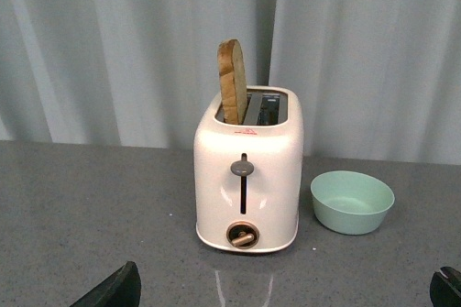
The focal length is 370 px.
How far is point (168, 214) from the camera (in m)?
0.551
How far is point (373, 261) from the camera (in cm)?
47.1
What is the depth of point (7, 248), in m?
0.478
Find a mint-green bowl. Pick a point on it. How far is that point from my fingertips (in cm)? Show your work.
Where the fingertips would meet: at (281, 277), depth: about 10.2 cm
Mint-green bowl: at (353, 202), depth: about 58.3 cm
Forward = object depth - fingertip depth = 58.3 - 10.2 = 48.1 cm
Right of the fingertips: about 15.6 cm
Down from the fingertips: about -1.9 cm
Distance = sqrt(forward^2 + right^2 + down^2) = sqrt(48.1^2 + 15.6^2 + (-1.9)^2) = 50.6 cm
